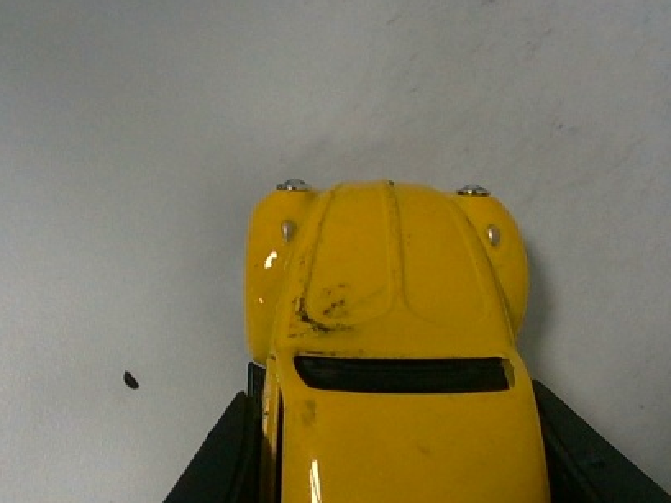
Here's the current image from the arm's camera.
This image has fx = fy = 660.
i need the depth for the yellow beetle toy at (396, 420)
I need it in cm. Number only. 8.3
Compared with pixel (12, 117), is pixel (455, 461) farther from the camera? True or false? false
How far is pixel (269, 7) from me, looking through this camera (cm)? Number only. 14.2
Is pixel (666, 151) set back farther from the camera than pixel (460, 279)? True or false? true
What distance is pixel (110, 0) from the camera at (cm)? Number only. 14.1
Need depth of pixel (655, 416) from the camera. I need it in cm. Number only. 12.1
how far between the yellow beetle toy at (396, 420) and pixel (455, 461)
I need it in cm. Number only. 0.9
